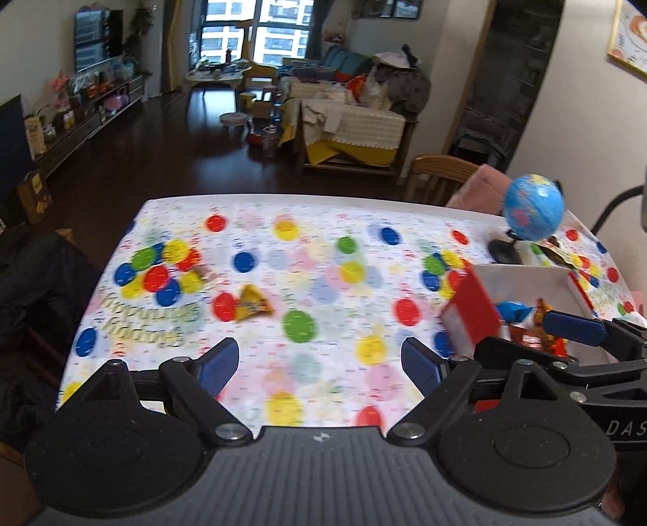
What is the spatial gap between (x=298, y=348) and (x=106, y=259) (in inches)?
57.50

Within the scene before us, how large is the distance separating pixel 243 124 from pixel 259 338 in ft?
9.062

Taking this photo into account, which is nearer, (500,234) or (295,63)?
(500,234)

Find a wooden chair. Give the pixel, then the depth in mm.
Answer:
(437, 174), 940 mm

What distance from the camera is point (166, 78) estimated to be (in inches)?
136.33

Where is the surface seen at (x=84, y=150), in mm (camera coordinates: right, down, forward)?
(-2320, -1173, 2122)

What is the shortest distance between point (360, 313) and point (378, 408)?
143mm

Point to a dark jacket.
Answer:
(37,283)

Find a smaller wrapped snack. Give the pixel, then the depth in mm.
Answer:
(202, 275), 428 mm

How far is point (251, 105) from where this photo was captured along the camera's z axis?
2.824 m

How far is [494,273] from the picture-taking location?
39.6 cm

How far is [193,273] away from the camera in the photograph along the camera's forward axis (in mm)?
431

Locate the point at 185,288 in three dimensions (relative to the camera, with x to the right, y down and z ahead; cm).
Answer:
(-19.5, 2.7, 40.9)

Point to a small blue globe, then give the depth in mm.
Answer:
[534,213], 464 mm

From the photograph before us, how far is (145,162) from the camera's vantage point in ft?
6.765

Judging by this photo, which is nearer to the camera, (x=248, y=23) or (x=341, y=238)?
(x=341, y=238)

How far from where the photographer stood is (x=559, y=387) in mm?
66

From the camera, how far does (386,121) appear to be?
1.844 metres

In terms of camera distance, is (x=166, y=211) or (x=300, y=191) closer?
(x=166, y=211)

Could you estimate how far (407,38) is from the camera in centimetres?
191.7

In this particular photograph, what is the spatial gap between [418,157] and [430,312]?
631mm

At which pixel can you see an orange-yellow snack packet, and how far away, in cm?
[253, 308], 38.3 cm
